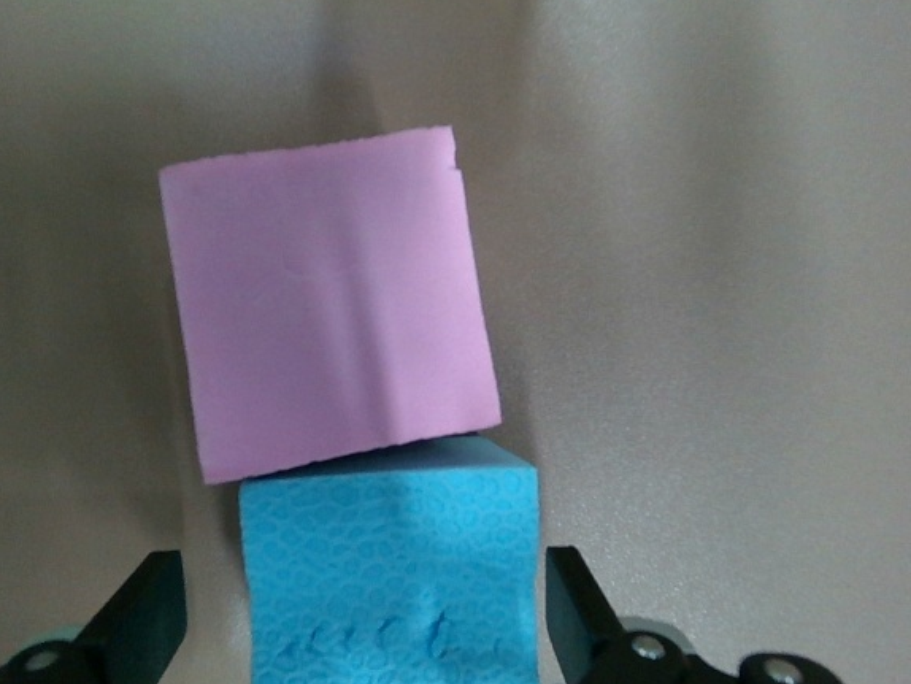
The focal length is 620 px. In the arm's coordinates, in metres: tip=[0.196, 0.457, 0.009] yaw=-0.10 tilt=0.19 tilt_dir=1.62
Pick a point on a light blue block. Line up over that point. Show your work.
Light blue block: pixel (391, 559)
Where the gripper would land: (366, 559)
Gap right in the image ≈ 0.009 m
Gap up in the image ≈ 0.011 m
Image right, in the arm's axes = (cos(yaw), sin(yaw)) = (cos(-0.10), sin(-0.10)) = (0.995, -0.100)
Image up, in the arm's axes = (-sin(yaw), cos(yaw)) = (0.100, 0.995)
Move = gap right × image right + gap up × image up = 0.009 × (0.995, -0.100) + 0.011 × (0.100, 0.995) = (0.010, 0.010) m
New position = tip + move = (0.196, 0.457) + (0.010, 0.010) = (0.206, 0.467) m
Distance to move = √(0.010² + 0.010²) = 0.014 m
Lined up already (within 0.02 m)? 0.014 < 0.02, so yes
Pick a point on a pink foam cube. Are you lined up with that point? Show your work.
Pink foam cube: pixel (324, 257)
Where the gripper would land: (366, 559)
Gap right in the image ≈ -0.003 m
Gap up in the image ≈ 0.072 m
Image right, in the arm's axes = (cos(yaw), sin(yaw)) = (cos(-0.10), sin(-0.10)) = (0.995, -0.100)
Image up, in the arm's axes = (-sin(yaw), cos(yaw)) = (0.100, 0.995)
Move = gap right × image right + gap up × image up = -0.003 × (0.995, -0.100) + 0.072 × (0.100, 0.995) = (0.004, 0.072) m
New position = tip + move = (0.196, 0.457) + (0.004, 0.072) = (0.200, 0.529) m
Distance to move = √(0.004² + 0.072²) = 0.072 m
Lined up (within 0.02 m)? 0.072 ≥ 0.02, so no
